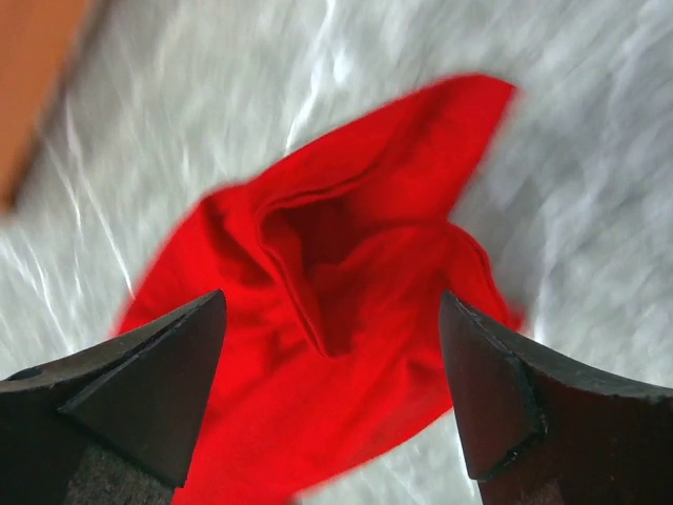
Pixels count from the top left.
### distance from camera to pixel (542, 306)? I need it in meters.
0.209 m

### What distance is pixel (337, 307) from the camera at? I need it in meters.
0.243 m

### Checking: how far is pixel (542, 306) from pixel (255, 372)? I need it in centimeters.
18.3 cm

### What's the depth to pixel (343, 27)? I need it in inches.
8.4 in

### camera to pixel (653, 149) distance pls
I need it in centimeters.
17.7 cm

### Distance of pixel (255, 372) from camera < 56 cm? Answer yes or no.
yes

